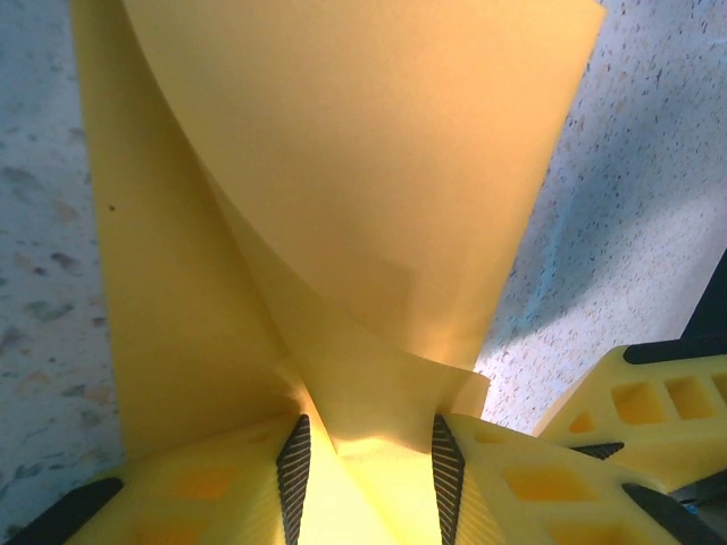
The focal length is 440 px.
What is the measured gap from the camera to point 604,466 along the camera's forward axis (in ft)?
0.218

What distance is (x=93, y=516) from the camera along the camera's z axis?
0.181ft

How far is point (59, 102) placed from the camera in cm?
4.5

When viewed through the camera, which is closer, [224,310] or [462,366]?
[224,310]

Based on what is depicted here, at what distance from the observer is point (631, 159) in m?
0.163

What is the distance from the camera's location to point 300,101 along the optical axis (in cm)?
6.3

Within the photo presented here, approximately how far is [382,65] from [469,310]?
0.073 metres

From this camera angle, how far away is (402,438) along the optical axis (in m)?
0.107

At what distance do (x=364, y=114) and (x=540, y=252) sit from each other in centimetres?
9.1

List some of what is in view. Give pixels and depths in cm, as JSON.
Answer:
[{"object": "paper", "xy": [364, 204], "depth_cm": 8.0}]

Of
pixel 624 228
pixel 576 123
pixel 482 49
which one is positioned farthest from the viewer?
pixel 624 228

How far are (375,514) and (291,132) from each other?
114 millimetres

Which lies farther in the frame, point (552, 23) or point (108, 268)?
point (552, 23)

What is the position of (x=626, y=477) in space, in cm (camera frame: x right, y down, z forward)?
(3.8, 3.0, 6.3)

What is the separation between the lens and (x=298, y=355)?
3.24 inches

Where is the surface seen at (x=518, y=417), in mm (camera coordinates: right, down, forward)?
(69, 65, 196)

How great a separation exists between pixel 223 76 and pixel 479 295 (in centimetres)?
9.0

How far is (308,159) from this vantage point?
0.068m
